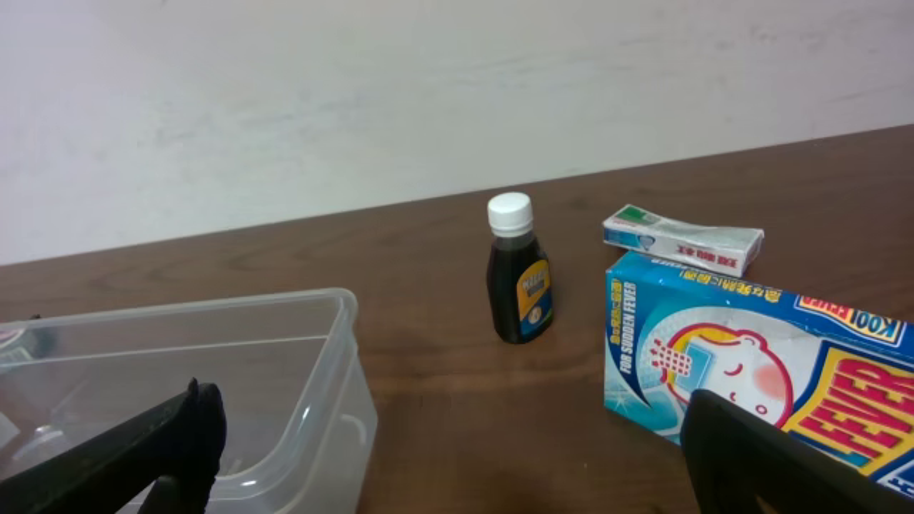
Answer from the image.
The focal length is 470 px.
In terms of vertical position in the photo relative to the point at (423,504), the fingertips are further up.
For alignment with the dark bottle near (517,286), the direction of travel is right.
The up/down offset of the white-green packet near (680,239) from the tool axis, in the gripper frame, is 8 centimetres down.
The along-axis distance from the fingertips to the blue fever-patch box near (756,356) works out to 10 centimetres.
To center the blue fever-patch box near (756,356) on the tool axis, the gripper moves 14 centimetres to the right and 6 centimetres down.
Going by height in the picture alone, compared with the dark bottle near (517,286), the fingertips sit lower.
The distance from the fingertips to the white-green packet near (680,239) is 35 centimetres.
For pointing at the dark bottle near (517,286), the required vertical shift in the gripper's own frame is down.
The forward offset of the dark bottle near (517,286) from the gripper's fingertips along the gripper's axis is 22 centimetres.
